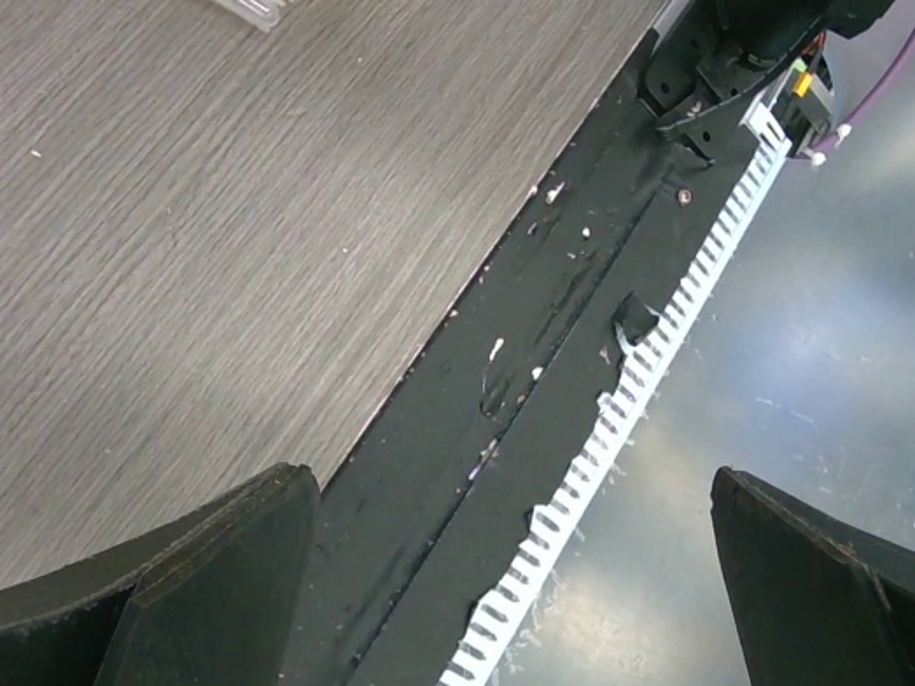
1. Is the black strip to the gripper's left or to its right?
Left
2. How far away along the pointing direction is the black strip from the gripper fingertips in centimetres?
13 centimetres
